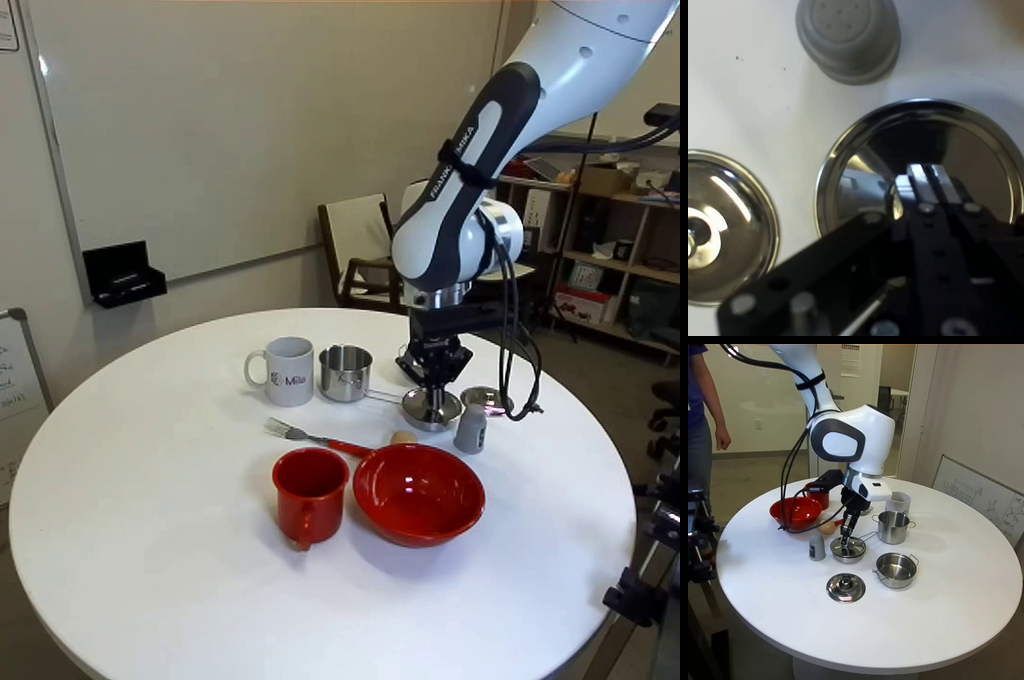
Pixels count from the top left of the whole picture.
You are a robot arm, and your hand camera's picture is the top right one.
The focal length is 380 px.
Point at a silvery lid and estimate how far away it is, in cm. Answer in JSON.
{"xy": [979, 149], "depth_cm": 18.5}
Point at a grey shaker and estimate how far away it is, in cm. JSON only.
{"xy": [849, 25], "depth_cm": 12.1}
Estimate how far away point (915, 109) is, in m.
0.19
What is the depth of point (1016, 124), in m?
0.19
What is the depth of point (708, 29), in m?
0.20
